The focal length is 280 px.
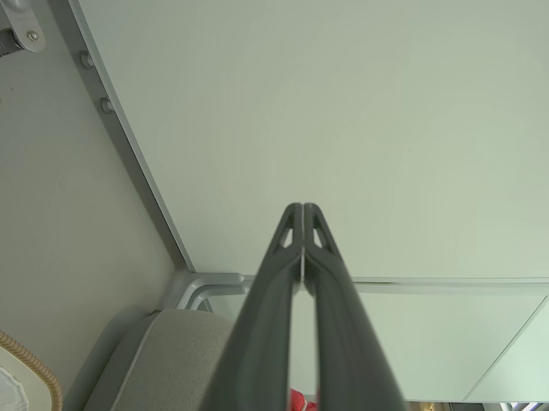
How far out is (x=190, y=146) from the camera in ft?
2.107

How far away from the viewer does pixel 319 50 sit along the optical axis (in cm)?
47.9

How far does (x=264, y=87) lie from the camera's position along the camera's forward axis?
1.753ft

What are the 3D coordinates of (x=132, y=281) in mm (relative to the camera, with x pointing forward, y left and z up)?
(760, 372, -202)

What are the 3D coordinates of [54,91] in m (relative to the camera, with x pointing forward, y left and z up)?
(0.537, 0.422, 0.220)

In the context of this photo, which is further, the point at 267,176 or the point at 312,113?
the point at 267,176

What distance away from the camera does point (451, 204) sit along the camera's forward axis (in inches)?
24.62

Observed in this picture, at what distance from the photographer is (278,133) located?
1.936 feet

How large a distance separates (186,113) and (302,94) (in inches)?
9.86

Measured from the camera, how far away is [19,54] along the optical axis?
469mm

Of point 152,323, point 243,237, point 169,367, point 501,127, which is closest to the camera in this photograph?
point 501,127

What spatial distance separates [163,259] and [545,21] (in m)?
1.045

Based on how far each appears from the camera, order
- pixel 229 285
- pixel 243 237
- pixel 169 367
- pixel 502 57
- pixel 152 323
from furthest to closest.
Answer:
pixel 229 285, pixel 243 237, pixel 152 323, pixel 169 367, pixel 502 57

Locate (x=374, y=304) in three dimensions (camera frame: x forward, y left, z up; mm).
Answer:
(907, -334, -331)

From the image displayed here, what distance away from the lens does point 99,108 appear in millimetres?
650

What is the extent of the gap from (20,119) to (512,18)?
0.834 metres

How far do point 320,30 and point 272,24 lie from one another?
84 mm

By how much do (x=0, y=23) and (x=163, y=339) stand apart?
0.650 meters

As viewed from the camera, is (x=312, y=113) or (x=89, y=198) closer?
(x=312, y=113)

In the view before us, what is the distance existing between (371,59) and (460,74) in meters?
0.162

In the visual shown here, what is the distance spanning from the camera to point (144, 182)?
809 millimetres

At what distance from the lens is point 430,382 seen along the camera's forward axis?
4.017ft

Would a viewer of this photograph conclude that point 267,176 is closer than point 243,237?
Yes
